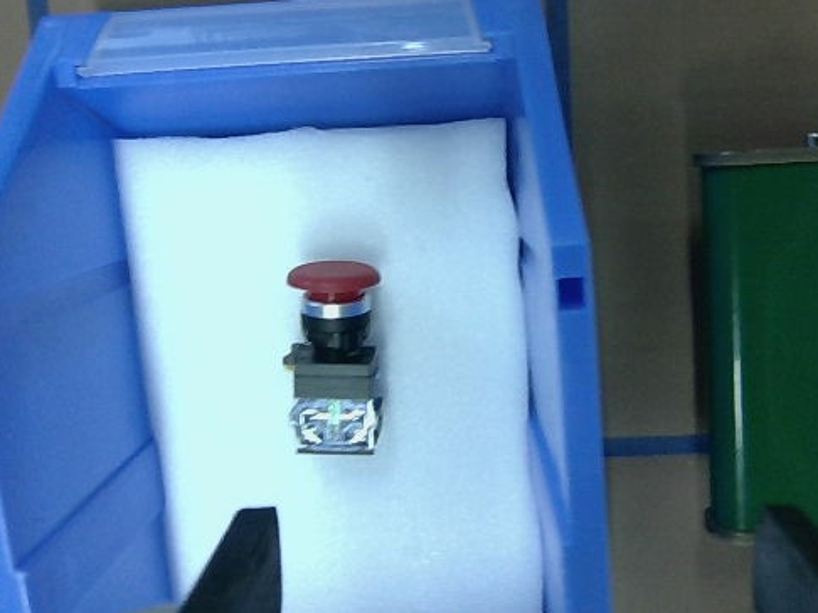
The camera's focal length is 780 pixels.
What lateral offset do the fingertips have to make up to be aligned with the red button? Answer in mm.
left: 67 mm
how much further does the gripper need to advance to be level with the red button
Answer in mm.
154 mm
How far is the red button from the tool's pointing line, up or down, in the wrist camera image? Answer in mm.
up: 24 mm
